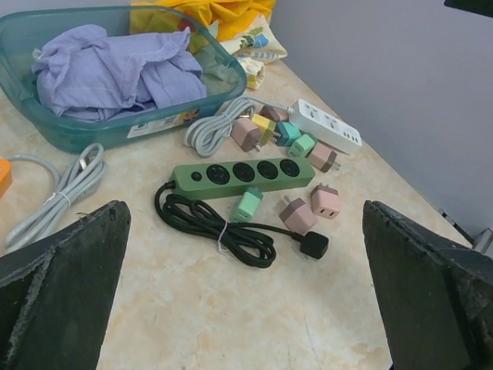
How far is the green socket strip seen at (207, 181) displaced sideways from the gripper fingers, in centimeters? From here, 5.5 cm to the left.
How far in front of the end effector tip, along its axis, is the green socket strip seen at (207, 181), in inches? It's 10.5 in.
